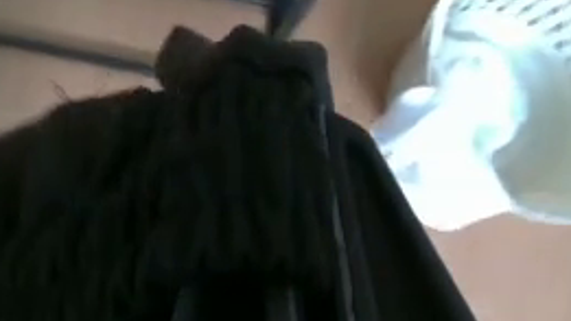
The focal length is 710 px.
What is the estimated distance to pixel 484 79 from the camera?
3.187 feet

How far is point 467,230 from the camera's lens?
1313mm

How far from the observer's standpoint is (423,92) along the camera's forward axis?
96.5 cm

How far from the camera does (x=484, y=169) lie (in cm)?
98.3

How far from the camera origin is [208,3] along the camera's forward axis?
126.2cm

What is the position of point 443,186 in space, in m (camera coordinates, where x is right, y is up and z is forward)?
(0.211, -0.037, 0.985)

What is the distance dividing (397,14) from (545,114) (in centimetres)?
31.6

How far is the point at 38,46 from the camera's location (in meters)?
1.216

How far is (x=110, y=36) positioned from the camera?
48.67 inches

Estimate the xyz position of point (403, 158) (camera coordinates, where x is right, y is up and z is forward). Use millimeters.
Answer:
(154, 2, 956)

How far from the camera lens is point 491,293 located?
131.3 cm

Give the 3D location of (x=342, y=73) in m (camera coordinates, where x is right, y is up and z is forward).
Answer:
(0.100, 0.156, 1.298)

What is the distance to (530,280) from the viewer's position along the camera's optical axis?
1324 millimetres
